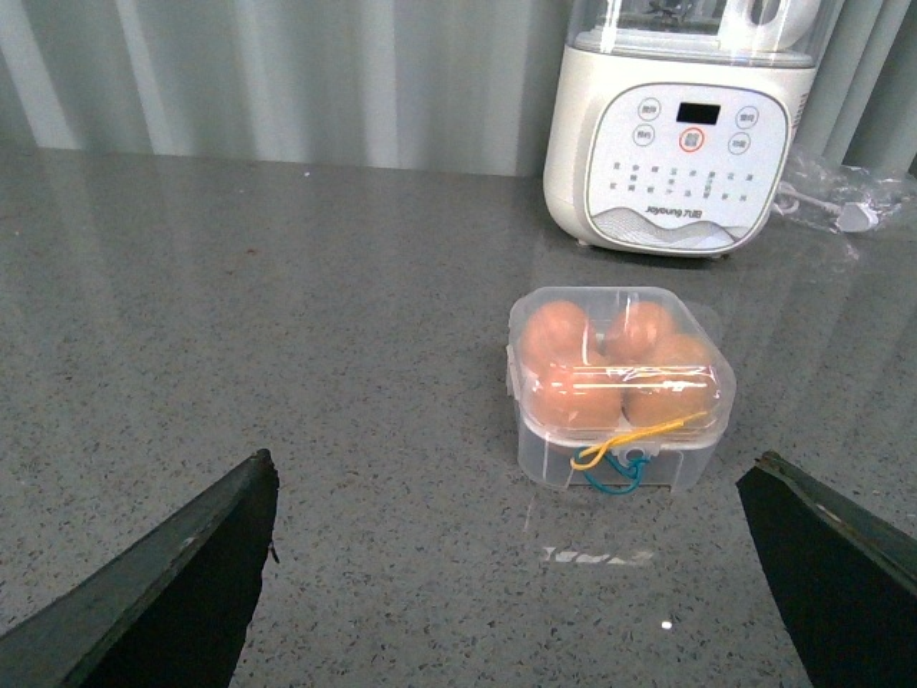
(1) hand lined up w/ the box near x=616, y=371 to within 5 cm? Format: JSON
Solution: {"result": false}
